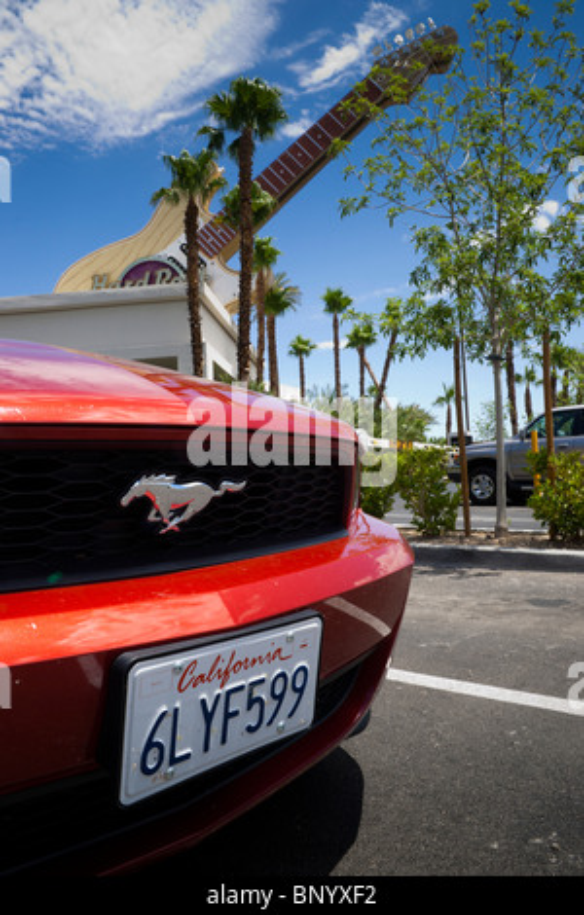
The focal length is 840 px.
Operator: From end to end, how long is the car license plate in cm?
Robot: Around 28.0 centimetres, longest side.
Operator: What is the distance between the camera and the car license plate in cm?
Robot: Roughly 101.1 centimetres.
